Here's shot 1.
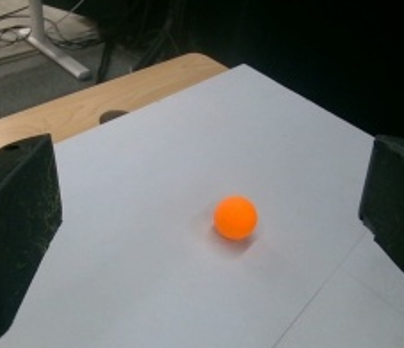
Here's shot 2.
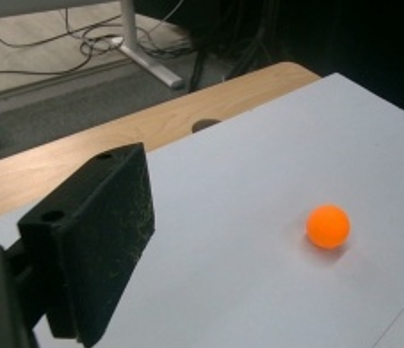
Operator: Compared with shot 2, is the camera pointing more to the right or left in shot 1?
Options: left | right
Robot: right
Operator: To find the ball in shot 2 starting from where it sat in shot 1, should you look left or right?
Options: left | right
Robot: right
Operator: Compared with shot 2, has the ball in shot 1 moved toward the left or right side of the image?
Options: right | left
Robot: left
